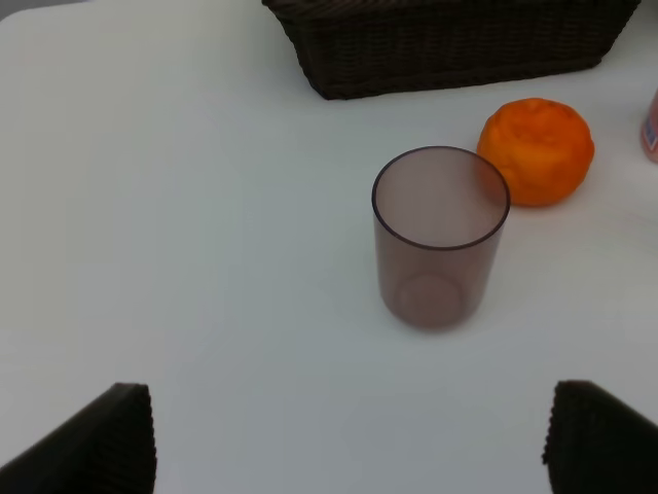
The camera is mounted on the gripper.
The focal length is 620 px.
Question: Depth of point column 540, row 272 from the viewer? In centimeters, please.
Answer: 41.4 centimeters.

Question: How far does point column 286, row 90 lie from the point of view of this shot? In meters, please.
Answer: 0.528 meters.

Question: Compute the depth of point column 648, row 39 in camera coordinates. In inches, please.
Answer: 21.1 inches.

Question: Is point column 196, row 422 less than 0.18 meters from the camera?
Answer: No.

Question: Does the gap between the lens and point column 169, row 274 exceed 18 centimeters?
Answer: Yes.

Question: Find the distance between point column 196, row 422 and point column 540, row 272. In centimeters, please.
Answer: 23.8 centimeters.

